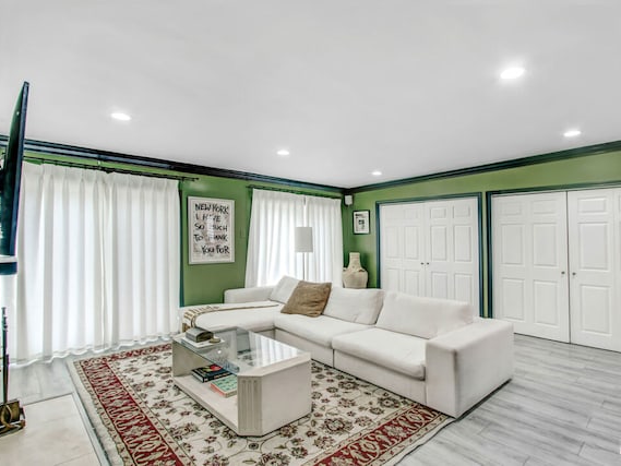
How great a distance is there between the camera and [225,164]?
4764 millimetres

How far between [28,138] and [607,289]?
21.3 feet

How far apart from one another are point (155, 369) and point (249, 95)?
8.96 ft

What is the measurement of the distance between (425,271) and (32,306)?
516 centimetres

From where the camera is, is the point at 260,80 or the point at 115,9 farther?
the point at 260,80

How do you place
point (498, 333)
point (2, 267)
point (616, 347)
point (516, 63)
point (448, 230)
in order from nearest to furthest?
point (2, 267) → point (516, 63) → point (498, 333) → point (616, 347) → point (448, 230)

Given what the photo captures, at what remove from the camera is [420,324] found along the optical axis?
317 cm

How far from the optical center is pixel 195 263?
4812 millimetres

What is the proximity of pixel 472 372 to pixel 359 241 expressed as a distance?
4.39 meters

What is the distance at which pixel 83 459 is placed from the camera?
1.95 meters

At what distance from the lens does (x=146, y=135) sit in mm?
3517

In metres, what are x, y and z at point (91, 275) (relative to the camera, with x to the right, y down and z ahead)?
(-2.51, 0.49, 4.02)

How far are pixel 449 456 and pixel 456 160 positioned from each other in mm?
3607

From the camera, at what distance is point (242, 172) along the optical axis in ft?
17.4

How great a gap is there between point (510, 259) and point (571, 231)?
785mm

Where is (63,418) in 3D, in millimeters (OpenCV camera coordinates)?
(-1722, 1300, 2460)

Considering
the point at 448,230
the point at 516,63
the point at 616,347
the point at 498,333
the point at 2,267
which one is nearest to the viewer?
the point at 2,267

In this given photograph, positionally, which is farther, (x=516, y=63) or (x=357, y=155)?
(x=357, y=155)

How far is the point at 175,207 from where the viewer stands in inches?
181

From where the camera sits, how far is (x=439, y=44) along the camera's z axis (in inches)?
73.1

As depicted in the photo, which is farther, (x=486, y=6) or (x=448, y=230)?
(x=448, y=230)

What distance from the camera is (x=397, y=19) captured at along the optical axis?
1652 millimetres

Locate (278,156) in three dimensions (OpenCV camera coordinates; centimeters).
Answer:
(-39, -96, 432)
